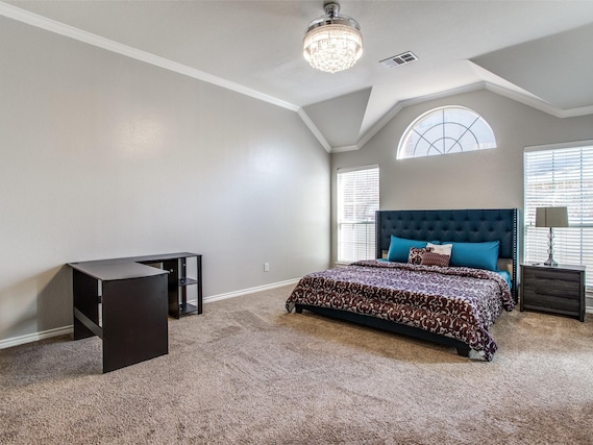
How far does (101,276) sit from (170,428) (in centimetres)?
126

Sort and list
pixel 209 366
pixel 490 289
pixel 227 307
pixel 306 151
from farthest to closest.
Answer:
pixel 306 151, pixel 227 307, pixel 490 289, pixel 209 366

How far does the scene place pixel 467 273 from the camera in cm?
371

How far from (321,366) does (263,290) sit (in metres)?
2.48

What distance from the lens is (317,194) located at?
5851 millimetres

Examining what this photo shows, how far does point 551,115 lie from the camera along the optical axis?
3974 mm

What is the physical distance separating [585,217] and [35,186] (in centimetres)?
560

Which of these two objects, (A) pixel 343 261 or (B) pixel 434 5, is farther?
(A) pixel 343 261

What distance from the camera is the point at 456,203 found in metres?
4.70

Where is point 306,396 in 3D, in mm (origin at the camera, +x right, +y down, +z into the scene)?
(66, 1098, 2157)

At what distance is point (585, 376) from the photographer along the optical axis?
2330 millimetres

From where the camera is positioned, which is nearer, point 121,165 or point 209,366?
point 209,366

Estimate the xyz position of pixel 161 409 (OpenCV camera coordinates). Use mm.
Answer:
(-795, 1096, 2021)

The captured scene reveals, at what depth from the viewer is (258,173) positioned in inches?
193

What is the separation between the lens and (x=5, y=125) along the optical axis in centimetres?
290

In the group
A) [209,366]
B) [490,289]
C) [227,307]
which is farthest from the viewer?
[227,307]

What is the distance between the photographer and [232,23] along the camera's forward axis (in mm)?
3071

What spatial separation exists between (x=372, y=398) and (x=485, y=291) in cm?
171

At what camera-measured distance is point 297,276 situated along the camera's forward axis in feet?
18.2

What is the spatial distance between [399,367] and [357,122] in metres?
3.72

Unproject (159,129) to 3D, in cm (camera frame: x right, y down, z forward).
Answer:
(-154, -104, 387)

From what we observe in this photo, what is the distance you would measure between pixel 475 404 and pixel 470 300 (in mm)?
963

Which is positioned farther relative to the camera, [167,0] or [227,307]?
[227,307]
